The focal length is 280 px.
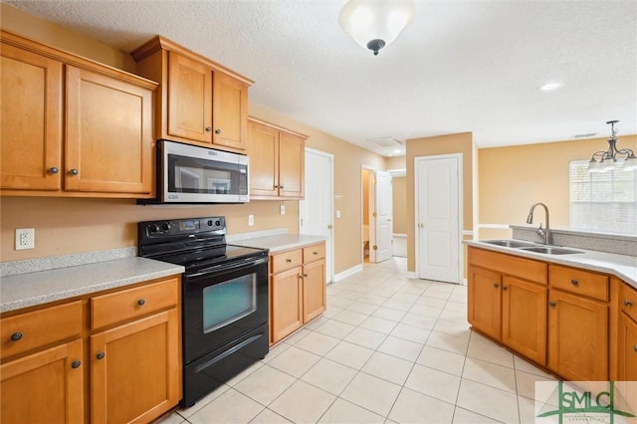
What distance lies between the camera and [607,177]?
4859 mm

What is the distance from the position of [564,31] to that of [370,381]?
2772mm

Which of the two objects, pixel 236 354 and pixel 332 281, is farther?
pixel 332 281

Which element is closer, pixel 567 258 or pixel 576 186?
pixel 567 258

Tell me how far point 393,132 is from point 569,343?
336 centimetres

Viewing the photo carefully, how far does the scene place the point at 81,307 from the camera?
132 centimetres

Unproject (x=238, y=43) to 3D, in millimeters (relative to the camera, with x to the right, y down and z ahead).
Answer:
(-575, -1211, 1996)

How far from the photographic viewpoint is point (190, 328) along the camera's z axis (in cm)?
176

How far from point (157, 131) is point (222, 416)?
1894 mm

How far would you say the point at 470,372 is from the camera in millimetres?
2125

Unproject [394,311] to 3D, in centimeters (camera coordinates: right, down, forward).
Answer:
(92, 120, 336)

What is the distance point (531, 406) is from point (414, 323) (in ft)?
4.20

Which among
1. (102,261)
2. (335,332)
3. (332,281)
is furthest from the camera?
(332,281)

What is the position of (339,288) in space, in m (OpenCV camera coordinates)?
(0.33, 1.17, 4.27)

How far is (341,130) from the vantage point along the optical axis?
169 inches

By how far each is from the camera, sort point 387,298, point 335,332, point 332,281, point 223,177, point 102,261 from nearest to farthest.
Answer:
point 102,261
point 223,177
point 335,332
point 387,298
point 332,281

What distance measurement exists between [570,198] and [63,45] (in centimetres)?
712

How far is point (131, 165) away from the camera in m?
1.81

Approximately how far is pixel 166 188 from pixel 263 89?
1.45m

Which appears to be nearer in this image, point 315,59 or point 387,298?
point 315,59

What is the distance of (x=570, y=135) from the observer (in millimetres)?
4707

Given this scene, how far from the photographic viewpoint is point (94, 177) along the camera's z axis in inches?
64.7

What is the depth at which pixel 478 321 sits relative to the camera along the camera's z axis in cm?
273
